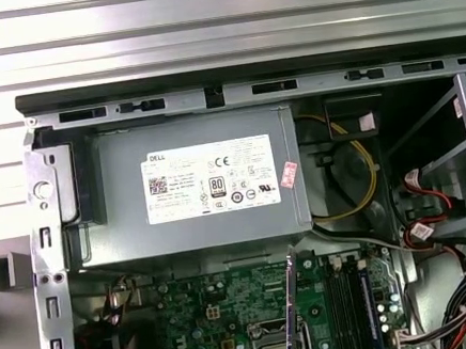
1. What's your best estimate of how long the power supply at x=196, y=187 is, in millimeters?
Around 117 millimeters.
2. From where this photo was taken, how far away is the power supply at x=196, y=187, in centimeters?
Around 24.8 centimeters.
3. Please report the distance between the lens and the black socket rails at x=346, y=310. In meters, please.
Around 0.377 meters.
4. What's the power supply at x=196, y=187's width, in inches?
Around 3.1 inches.
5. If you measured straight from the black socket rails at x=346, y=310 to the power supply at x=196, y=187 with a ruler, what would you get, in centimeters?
Around 19.6 centimeters.
